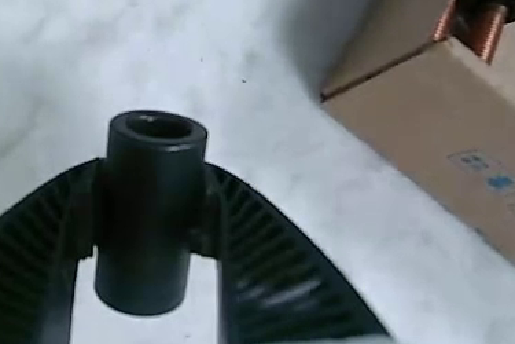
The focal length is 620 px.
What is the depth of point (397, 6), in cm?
18.0
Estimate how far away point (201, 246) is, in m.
0.12
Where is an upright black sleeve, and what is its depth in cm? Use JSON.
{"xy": [150, 152], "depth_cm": 11.1}
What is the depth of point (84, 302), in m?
0.15
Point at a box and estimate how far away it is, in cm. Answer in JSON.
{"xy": [431, 110], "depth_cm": 15.7}
